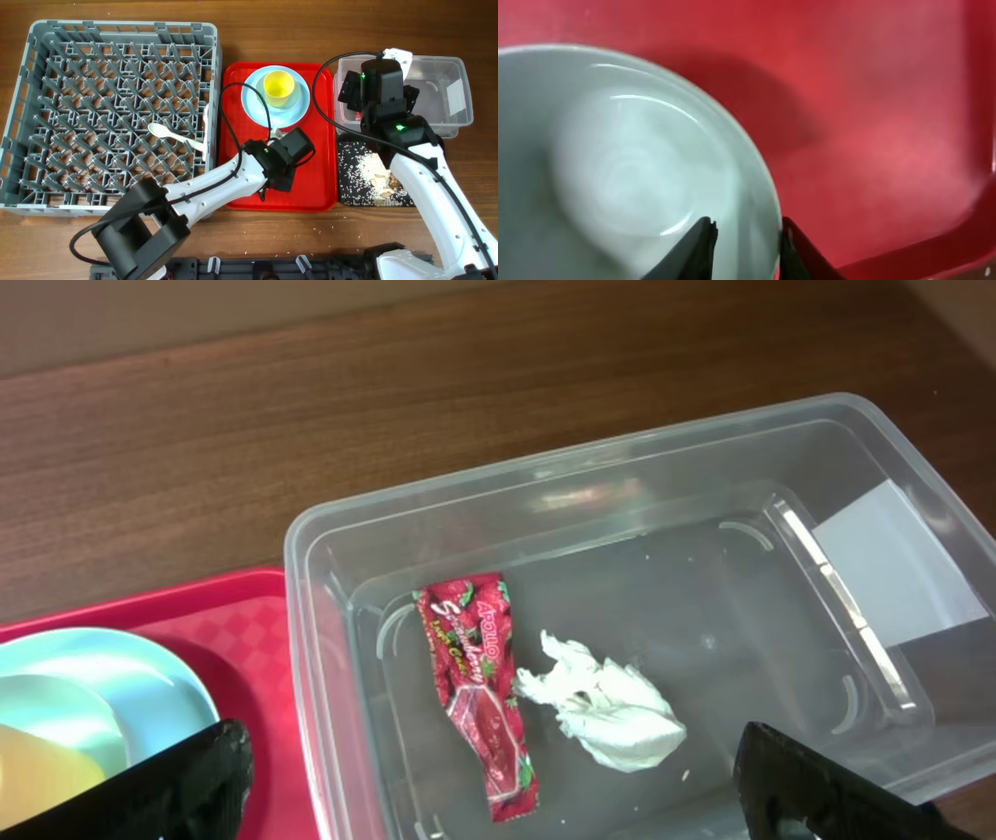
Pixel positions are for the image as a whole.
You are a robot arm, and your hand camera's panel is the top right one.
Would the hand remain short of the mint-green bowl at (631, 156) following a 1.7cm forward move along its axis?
Yes

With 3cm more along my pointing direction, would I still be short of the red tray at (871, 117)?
Yes

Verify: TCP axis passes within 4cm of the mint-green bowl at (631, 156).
No

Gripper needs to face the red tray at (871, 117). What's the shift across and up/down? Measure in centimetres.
Go 6.4cm right and 2.6cm up.

